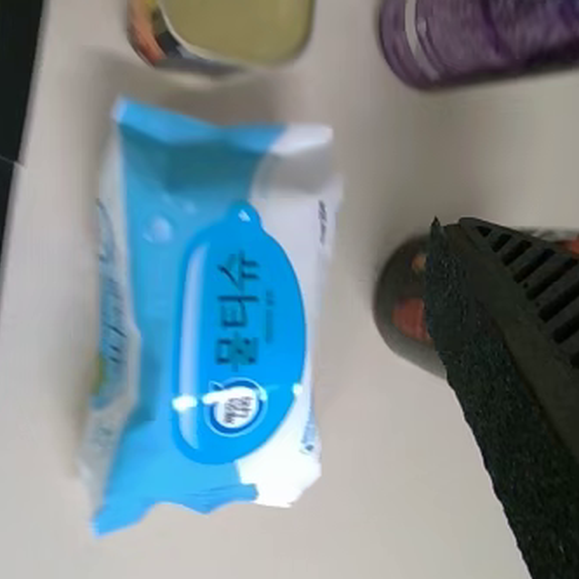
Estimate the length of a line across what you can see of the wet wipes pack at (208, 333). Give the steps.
Actual span ~ 13.4 cm
Endpoints: (195, 510), (224, 125)
Apparent span = sqrt((224 - 195)**2 + (510 - 125)**2) = 386 px
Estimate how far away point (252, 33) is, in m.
0.230
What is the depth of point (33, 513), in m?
0.250
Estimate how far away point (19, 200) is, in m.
0.246
